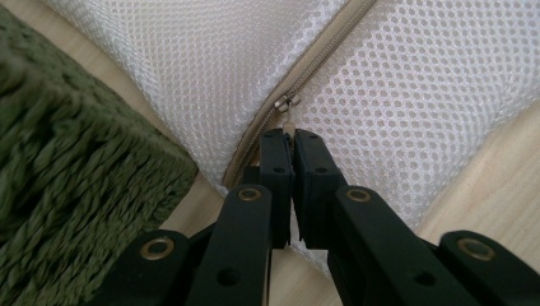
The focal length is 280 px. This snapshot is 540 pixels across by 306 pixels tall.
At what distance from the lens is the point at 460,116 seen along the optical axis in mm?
104

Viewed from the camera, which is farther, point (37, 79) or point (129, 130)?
point (129, 130)

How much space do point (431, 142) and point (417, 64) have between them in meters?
0.03

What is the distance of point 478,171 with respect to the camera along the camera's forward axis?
125mm

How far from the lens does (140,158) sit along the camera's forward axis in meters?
0.09

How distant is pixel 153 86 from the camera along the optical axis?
126 mm

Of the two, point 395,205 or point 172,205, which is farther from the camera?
point 172,205

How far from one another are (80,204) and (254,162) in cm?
6.0

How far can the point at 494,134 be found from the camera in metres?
0.13

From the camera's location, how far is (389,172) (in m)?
0.10

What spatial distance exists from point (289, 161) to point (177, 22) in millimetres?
92

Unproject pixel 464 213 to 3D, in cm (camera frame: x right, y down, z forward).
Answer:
(8.7, 2.7, 12.3)

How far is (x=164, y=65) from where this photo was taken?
125 millimetres

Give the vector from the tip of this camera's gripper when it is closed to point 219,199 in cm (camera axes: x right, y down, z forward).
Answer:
(-3.4, 2.0, 2.1)

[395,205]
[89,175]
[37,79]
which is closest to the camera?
[37,79]

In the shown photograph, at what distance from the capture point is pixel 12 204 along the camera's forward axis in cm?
5.7

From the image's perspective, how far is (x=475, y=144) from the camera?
106 millimetres

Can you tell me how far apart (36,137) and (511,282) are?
0.302 ft

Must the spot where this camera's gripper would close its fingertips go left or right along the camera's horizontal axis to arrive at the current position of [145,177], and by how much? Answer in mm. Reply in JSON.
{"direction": "left", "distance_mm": 54}

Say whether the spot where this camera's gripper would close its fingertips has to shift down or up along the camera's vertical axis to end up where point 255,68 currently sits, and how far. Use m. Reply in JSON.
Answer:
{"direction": "up", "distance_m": 0.036}

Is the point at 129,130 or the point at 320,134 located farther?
the point at 320,134

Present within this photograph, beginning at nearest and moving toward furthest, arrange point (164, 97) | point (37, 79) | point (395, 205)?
point (37, 79) < point (395, 205) < point (164, 97)

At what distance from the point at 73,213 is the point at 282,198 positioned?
5.8 centimetres

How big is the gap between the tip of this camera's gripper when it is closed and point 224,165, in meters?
0.03

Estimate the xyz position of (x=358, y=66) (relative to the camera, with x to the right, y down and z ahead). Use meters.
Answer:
(0.035, -0.035, 0.110)

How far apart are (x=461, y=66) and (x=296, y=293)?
11.6 centimetres

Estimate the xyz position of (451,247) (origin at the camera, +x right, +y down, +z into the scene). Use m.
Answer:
(0.038, 0.020, 0.057)
